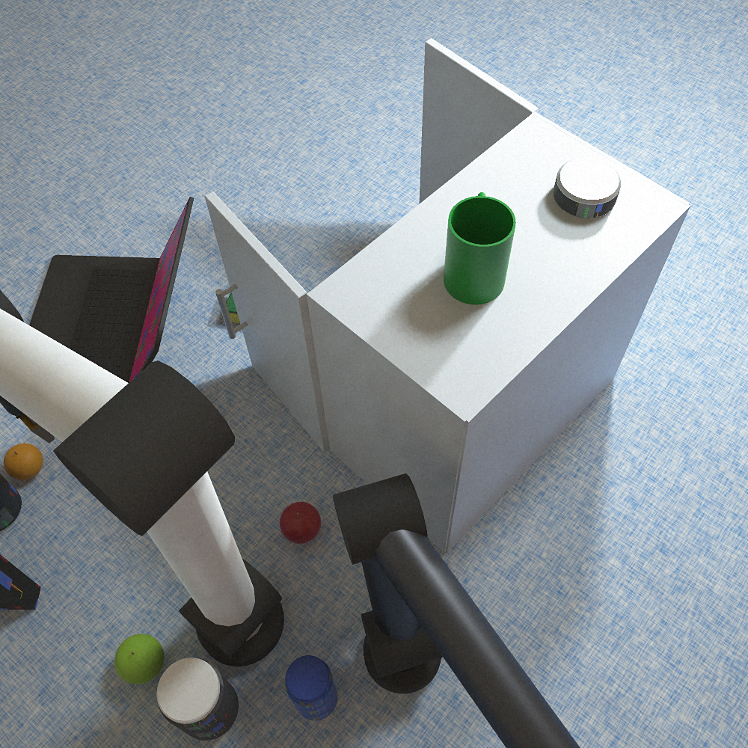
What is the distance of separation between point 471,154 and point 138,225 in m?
0.734

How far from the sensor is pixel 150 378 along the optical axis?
672 millimetres

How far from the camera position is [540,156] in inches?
45.24

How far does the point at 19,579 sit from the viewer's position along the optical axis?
4.020 feet

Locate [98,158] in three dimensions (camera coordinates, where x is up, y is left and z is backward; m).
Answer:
(0.478, 0.610, -1.801)

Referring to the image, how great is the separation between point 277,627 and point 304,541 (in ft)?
0.460

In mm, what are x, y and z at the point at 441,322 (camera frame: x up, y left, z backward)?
(63, -84, -1004)

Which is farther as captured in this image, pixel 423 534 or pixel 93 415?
pixel 423 534

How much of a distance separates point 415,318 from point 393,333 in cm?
3.6

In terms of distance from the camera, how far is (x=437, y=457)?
1.064m

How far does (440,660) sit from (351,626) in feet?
0.475

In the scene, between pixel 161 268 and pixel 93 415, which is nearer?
pixel 93 415

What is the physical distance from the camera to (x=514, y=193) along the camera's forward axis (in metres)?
1.114

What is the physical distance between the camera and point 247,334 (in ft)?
4.549

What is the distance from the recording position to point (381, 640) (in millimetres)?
1091

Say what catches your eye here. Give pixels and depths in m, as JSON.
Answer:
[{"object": "laptop", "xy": [111, 304], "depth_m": 1.575}, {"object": "jar", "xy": [311, 687], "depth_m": 1.072}]

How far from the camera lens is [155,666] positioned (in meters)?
1.188

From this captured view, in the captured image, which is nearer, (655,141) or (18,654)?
(18,654)
